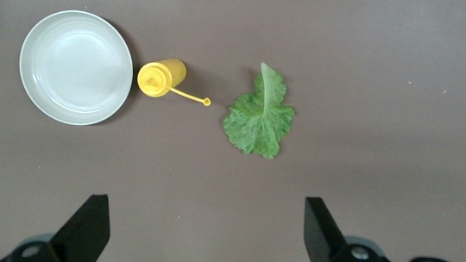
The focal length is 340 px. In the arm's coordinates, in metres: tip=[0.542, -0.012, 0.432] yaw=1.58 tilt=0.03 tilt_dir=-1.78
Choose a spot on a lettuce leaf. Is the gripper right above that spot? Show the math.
Lettuce leaf: at (257, 122)
Where the gripper would land: (230, 90)
Offset right in the picture ≈ 0.047 m
Offset up in the picture ≈ -0.054 m
Picture right, in the arm's axes = (cos(yaw), sin(yaw)) = (cos(1.58), sin(1.58)) = (-0.009, 1.000)
Picture up, in the arm's axes = (-sin(yaw), cos(yaw)) = (-1.000, -0.009)
Move = offset right * picture right + offset up * picture up = 0.047 * (-0.009, 1.000) + (-0.054) * (-1.000, -0.009) = (0.054, 0.047) m
Target = tip + move = (0.542, -0.012) + (0.054, 0.047) = (0.596, 0.035) m
Length of the move = sqrt(0.054^2 + 0.047^2) = 0.072 m
Lined up (within 0.02 m)? 0.072 >= 0.02, so no
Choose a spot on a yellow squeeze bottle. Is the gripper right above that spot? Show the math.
Yellow squeeze bottle: at (159, 77)
Where the gripper would land: (230, 90)
Offset right in the picture ≈ -0.091 m
Offset up in the picture ≈ 0.037 m
Picture right, in the arm's axes = (cos(yaw), sin(yaw)) = (cos(1.58), sin(1.58)) = (-0.009, 1.000)
Picture up, in the arm's axes = (-sin(yaw), cos(yaw)) = (-1.000, -0.009)
Move = offset right * picture right + offset up * picture up = -0.091 * (-0.009, 1.000) + 0.037 * (-1.000, -0.009) = (-0.036, -0.091) m
Target = tip + move = (0.542, -0.012) + (-0.036, -0.091) = (0.506, -0.103) m
Length of the move = sqrt((-0.036)^2 + (-0.091)^2) = 0.098 m
Lined up (within 0.02 m)? 0.098 >= 0.02, so no
